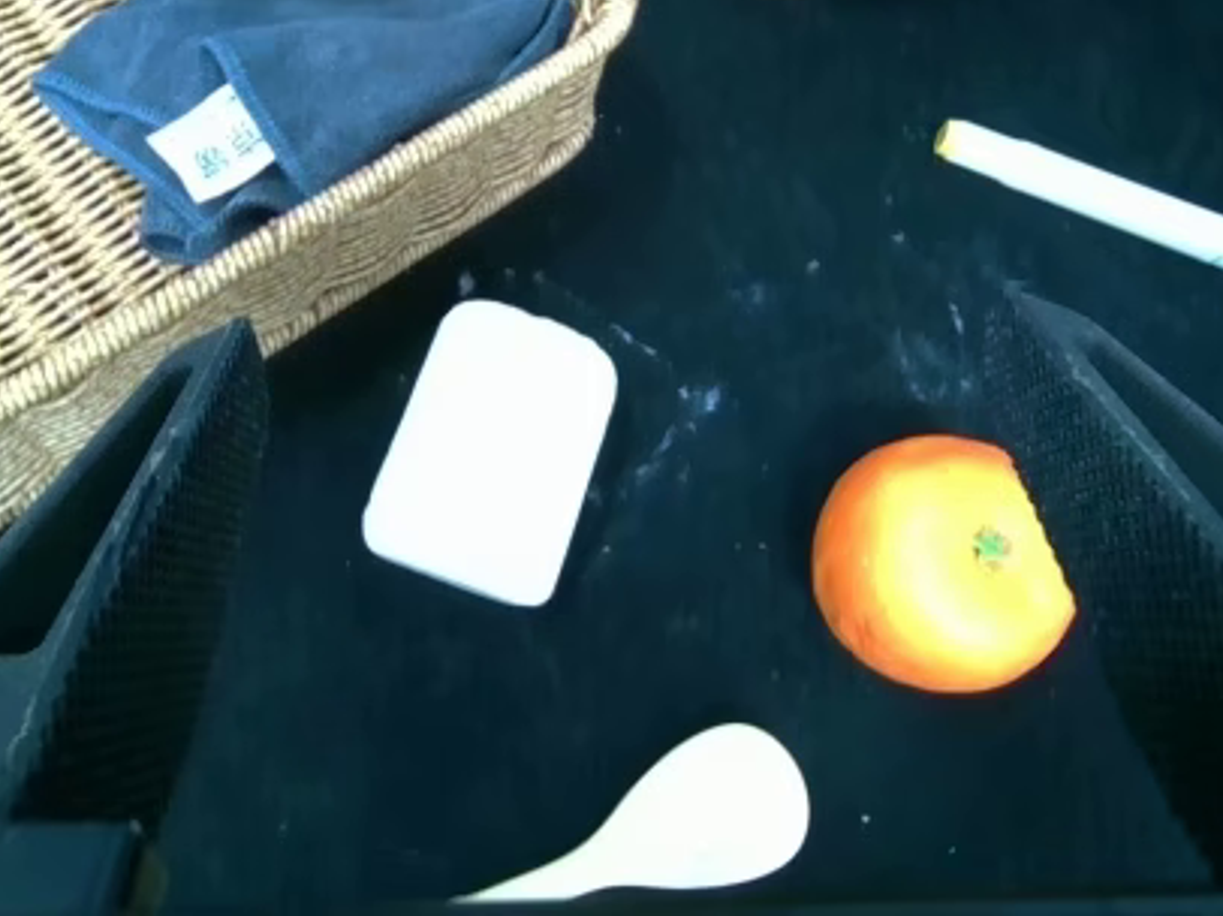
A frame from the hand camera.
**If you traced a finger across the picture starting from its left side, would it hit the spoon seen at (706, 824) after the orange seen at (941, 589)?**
no

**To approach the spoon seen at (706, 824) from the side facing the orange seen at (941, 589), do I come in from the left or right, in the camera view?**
right

